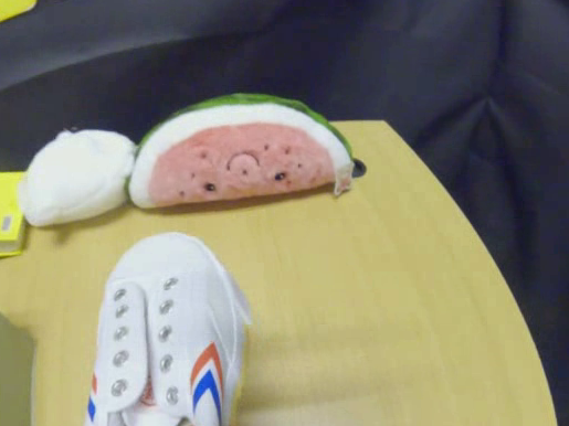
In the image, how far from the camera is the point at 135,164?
430mm

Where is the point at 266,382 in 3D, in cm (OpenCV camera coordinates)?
(-1.1, 17.6, 29.2)

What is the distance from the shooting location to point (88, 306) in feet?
1.14

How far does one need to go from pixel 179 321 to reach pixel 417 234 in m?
0.41

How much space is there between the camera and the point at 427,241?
1.531 ft

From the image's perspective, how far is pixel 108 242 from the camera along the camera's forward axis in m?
0.43

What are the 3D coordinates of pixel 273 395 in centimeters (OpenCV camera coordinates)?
(-0.4, 18.6, 28.1)

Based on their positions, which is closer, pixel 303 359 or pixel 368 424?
pixel 368 424

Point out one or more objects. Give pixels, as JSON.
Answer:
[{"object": "white lace-less sneaker", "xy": [166, 341]}]

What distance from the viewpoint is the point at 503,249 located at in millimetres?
818

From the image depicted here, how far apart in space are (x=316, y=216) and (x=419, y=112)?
528mm

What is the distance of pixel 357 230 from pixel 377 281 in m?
0.10

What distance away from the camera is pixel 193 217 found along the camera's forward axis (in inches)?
18.66

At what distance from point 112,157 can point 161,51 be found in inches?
10.96

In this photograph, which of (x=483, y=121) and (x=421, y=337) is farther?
(x=483, y=121)

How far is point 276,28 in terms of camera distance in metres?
0.58

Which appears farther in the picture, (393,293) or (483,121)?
(483,121)

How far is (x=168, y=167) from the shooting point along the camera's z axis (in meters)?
0.41
